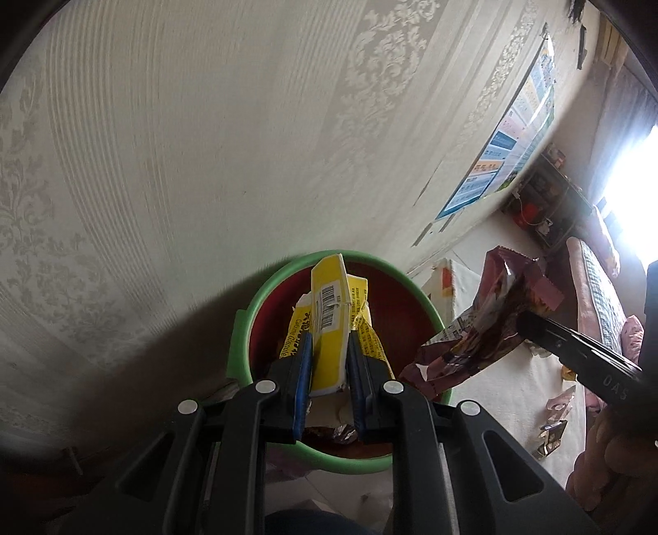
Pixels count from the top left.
[request] Find the distance between the spot at pixel (401, 276) and the camera.
(A) 137 cm
(B) 51 cm
(C) 31 cm
(D) 83 cm
[reply] (C)
[request] Do you think the spot at pixel (461, 446) or the spot at pixel (179, 239) is closer to the camera?
(A) the spot at pixel (179, 239)
(B) the spot at pixel (461, 446)
[reply] (B)
[request] Find the distance between the spot at pixel (414, 233) and the camera.
(A) 9 cm
(B) 30 cm
(C) 16 cm
(D) 57 cm
[reply] (D)
[request] Give me the depth of the spot at pixel (130, 346).
(A) 20 cm
(B) 63 cm
(C) 35 cm
[reply] (A)
[request] how far apart the spot at pixel (461, 446) and the spot at pixel (179, 239)
(A) 35 cm
(B) 20 cm
[reply] (B)
